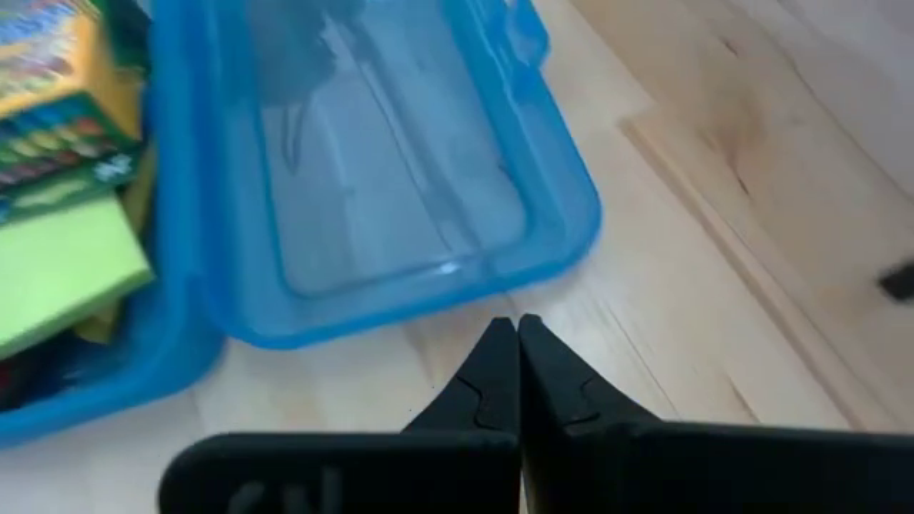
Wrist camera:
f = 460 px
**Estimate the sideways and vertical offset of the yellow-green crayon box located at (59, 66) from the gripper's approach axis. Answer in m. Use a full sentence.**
To line the gripper up with the yellow-green crayon box located at (59, 66) in its own frame, it should move 0.164 m to the left and 0.063 m up.

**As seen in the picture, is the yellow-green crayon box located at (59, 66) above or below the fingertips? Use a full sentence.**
The yellow-green crayon box located at (59, 66) appears above the fingertips in the picture.

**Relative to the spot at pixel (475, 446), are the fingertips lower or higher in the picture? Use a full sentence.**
The fingertips are higher in the picture.

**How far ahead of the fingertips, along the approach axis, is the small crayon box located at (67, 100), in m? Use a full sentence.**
Ignoring sideways offset, the small crayon box located at (67, 100) is ahead of the fingertips along the approach axis by 0.081 m.

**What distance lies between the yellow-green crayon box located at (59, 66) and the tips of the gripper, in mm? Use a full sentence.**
The yellow-green crayon box located at (59, 66) is located 198 mm from the end effector's fingertips.

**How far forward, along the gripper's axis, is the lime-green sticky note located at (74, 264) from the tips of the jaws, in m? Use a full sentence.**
The lime-green sticky note located at (74, 264) lies ahead of the gripper tips, along the gripper axis, by 0.053 m.

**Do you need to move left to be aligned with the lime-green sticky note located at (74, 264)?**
yes

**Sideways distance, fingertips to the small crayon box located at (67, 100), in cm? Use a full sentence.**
Measured sideways from the fingers, the position of the small crayon box located at (67, 100) is 15.5 cm to the left.

